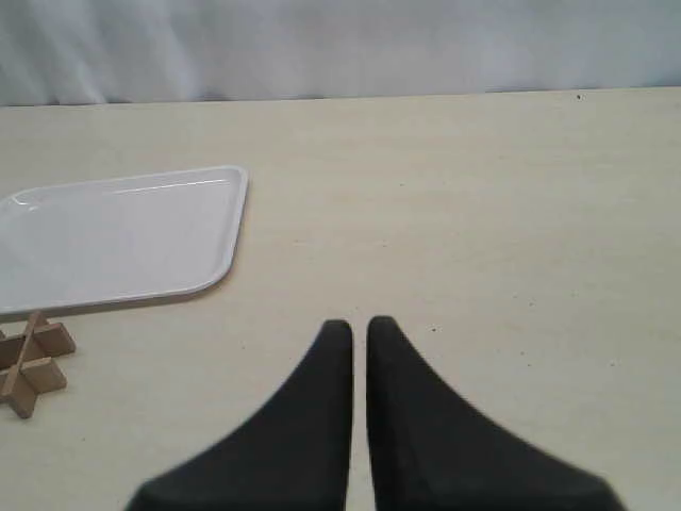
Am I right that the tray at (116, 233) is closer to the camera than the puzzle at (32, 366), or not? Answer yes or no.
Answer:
no
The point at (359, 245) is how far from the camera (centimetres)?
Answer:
The point at (359, 245) sits about 43.6 cm away.
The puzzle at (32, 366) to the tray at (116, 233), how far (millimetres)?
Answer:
I'd say 162 mm.
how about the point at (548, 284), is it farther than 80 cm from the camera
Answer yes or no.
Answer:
no
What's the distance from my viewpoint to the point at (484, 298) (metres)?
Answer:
0.373 m.
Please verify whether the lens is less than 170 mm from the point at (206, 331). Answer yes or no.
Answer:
no
